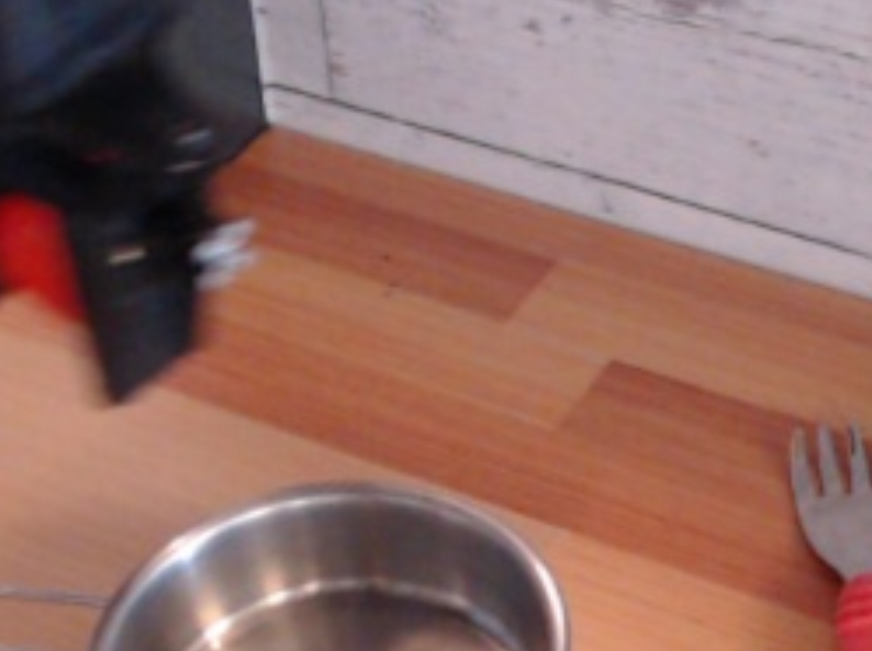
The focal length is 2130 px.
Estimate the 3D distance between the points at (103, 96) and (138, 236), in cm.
2.6
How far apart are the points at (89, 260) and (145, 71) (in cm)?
3.7
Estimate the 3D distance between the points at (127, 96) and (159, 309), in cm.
4.8
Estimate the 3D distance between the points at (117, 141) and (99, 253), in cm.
2.2
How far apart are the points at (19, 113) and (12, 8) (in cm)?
2.2
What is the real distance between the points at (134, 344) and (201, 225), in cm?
3.3
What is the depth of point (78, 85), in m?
0.398
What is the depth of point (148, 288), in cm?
40.7
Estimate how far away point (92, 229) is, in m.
0.394
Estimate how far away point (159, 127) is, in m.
0.389
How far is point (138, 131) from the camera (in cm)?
38.8
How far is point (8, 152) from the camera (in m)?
0.414
